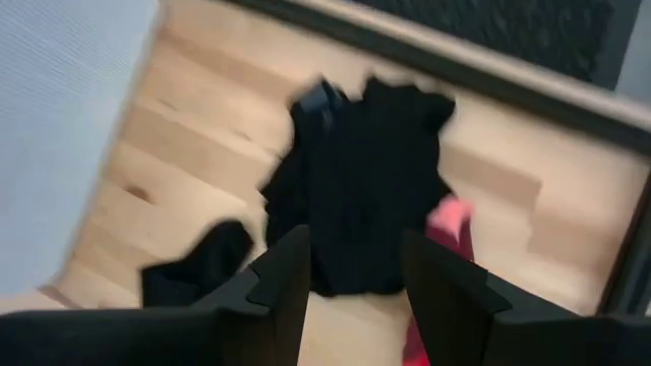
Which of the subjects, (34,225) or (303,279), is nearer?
(303,279)

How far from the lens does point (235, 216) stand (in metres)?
0.324

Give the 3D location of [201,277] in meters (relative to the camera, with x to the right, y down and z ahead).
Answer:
(-0.116, 0.085, 0.302)

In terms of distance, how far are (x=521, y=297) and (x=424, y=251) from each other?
26 millimetres

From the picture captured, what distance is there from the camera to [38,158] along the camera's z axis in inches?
10.70

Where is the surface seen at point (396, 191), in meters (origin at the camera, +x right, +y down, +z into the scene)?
(0.056, 0.005, 0.269)

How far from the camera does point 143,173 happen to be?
0.340 meters

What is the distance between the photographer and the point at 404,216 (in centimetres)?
26.6

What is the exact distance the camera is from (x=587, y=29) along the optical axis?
48.8cm

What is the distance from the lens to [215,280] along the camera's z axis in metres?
0.299

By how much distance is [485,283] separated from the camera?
2.70 inches

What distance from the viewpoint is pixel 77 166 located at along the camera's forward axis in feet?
1.026

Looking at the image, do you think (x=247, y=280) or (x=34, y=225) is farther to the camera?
(x=34, y=225)

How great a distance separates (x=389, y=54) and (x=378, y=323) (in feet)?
0.827

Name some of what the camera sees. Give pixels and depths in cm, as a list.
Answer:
- black garment [371,193]: 26.9 cm
- dark frame rail [484,80]: 29.3 cm

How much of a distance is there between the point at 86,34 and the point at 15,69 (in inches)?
2.61

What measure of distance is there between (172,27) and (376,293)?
0.350 metres

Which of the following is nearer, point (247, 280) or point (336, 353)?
point (247, 280)
